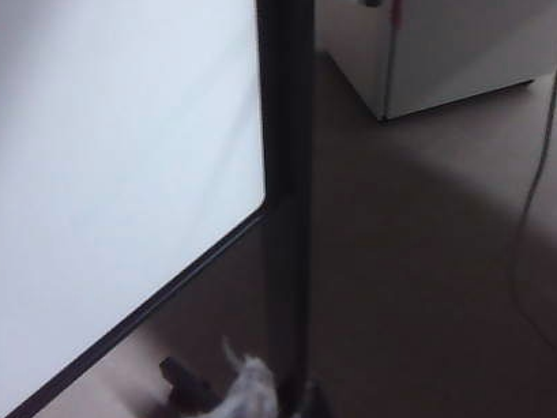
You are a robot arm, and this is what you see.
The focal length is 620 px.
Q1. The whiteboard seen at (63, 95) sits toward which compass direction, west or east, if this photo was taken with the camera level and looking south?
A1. east

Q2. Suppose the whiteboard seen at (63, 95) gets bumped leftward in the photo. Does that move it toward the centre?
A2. no

